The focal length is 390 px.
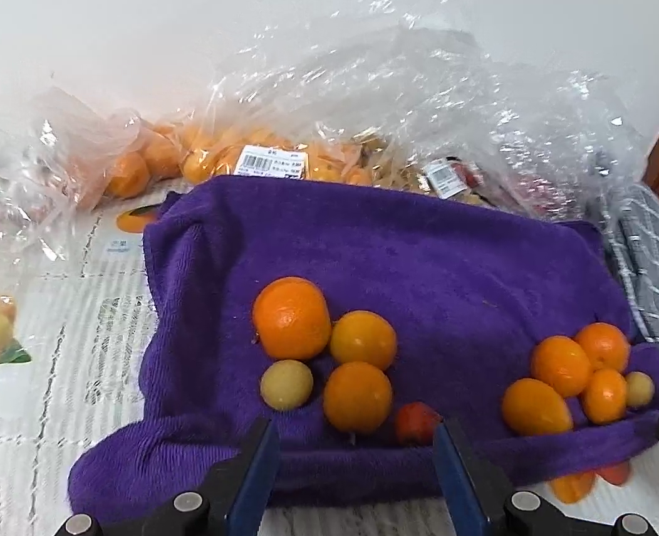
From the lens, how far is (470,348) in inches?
8.81

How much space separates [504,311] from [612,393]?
0.322ft

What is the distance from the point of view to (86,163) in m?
0.24

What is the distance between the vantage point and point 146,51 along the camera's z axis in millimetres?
312

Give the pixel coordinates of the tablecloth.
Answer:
[19, 396]

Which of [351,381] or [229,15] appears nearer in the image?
[351,381]

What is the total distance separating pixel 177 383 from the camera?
0.15m

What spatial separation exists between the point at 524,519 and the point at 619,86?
0.61m

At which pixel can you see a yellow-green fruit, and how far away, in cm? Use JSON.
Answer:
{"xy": [286, 385], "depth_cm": 16.6}

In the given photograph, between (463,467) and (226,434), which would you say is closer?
(463,467)

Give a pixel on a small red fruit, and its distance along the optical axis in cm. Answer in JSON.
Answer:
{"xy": [416, 422], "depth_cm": 15.8}

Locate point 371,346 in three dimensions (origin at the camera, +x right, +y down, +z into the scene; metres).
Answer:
(0.020, 0.038, 0.183)

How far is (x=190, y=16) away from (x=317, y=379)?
352mm

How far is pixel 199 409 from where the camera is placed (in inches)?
6.13

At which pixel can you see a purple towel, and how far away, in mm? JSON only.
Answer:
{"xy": [426, 246], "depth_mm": 298}

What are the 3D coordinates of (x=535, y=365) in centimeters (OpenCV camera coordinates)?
(12.6, 5.7, 20.7)

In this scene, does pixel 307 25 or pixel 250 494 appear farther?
pixel 307 25

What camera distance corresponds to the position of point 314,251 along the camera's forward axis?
0.27 m

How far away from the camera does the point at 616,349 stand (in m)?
0.20

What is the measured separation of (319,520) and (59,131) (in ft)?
0.99

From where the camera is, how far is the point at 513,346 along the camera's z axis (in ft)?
0.76
